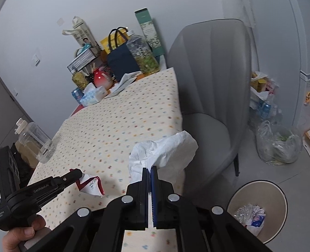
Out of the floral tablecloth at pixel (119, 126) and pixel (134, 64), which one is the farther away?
pixel (134, 64)

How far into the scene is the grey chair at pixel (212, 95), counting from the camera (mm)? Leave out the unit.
634

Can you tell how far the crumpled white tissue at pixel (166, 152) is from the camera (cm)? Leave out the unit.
13.0

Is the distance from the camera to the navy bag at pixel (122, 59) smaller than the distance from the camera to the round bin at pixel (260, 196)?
no

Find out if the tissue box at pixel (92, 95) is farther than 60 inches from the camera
no

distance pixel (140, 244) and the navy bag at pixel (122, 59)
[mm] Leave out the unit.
739

